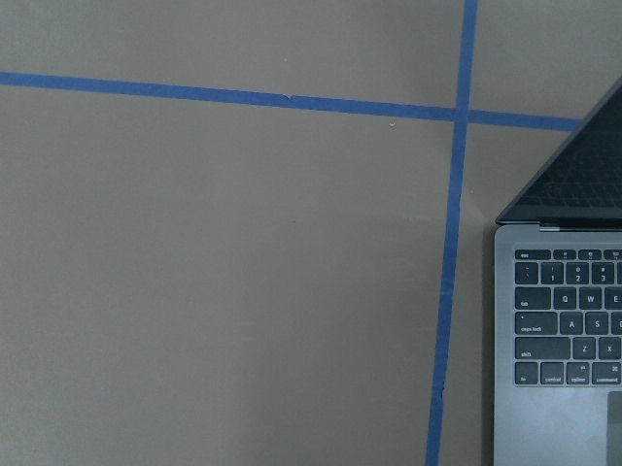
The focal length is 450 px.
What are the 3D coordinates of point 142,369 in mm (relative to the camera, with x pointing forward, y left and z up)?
(352, 131, -105)

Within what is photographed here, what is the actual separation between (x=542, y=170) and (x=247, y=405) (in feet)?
0.875

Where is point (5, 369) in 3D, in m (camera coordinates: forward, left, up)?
(0.353, 0.240, -0.106)

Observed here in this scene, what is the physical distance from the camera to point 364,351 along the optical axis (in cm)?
35.0

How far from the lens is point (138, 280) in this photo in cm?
35.2

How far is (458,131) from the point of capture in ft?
1.146

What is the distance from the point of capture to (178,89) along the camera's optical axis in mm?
352

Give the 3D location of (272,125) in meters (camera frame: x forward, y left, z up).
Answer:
(0.351, 0.030, 0.085)

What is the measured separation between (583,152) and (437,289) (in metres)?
0.144

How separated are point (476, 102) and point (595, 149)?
0.122 m

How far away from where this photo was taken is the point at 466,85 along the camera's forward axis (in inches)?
13.75

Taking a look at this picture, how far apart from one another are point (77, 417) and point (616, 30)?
1.700ft

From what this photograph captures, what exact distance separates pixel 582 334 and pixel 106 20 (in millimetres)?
439

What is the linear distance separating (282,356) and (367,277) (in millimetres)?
91

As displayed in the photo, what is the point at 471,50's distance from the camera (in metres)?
0.349

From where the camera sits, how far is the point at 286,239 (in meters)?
0.351

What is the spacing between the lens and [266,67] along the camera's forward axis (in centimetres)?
35.1

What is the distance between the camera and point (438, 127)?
0.350 meters
